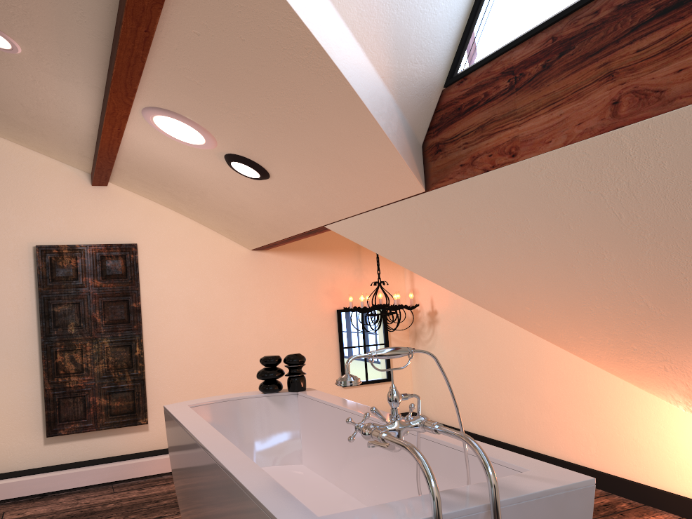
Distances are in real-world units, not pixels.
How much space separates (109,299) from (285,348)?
136 cm

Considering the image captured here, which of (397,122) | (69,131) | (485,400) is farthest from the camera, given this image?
(485,400)

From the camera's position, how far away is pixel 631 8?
159 cm

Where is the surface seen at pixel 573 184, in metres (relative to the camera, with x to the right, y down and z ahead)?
(0.68, -0.22, 1.86)

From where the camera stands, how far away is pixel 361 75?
2045mm

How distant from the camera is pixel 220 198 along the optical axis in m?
3.80

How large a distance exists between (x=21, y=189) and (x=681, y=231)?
159 inches

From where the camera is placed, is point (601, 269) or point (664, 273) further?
point (601, 269)

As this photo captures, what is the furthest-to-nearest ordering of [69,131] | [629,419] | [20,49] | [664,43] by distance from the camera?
1. [69,131]
2. [629,419]
3. [20,49]
4. [664,43]

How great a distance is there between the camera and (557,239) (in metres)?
2.08

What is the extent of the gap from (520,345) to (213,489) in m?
2.48

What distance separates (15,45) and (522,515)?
2.58 meters

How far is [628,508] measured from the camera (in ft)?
10.3

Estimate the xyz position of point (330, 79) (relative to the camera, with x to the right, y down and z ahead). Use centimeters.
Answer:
(-5, -57, 199)

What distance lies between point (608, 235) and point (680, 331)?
0.40 m

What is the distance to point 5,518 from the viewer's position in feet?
11.6

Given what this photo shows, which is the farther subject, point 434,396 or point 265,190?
point 434,396

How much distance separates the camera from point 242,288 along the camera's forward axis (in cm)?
477

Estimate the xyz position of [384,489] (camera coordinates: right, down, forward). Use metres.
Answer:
(0.16, 0.92, 2.46)

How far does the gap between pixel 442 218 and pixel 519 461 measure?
1.05 meters

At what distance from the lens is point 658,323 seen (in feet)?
6.58

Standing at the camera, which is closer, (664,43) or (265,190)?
(664,43)

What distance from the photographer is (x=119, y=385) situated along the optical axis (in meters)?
4.31
